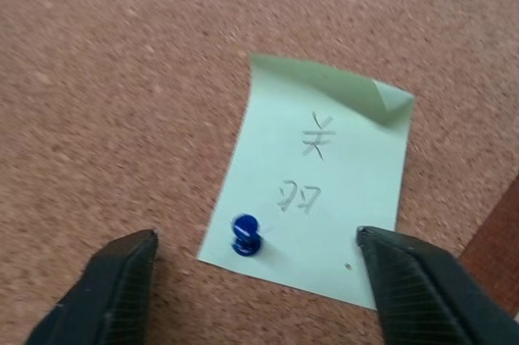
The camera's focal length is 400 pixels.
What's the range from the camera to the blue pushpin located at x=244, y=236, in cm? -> 10.3 centimetres
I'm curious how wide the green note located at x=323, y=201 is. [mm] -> 53 millimetres
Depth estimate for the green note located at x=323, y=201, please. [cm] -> 12.0 centimetres
